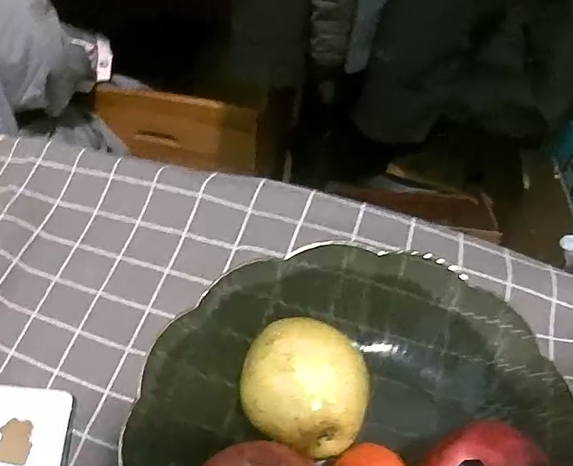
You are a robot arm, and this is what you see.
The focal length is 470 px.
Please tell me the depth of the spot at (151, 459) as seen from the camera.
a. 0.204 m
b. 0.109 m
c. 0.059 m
a
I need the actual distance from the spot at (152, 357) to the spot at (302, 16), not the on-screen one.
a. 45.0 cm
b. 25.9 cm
a
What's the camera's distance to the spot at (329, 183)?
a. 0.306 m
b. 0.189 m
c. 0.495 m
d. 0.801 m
d
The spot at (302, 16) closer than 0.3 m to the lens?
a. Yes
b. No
b
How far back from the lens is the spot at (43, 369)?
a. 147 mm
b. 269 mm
b
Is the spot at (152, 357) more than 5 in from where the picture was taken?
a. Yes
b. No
a
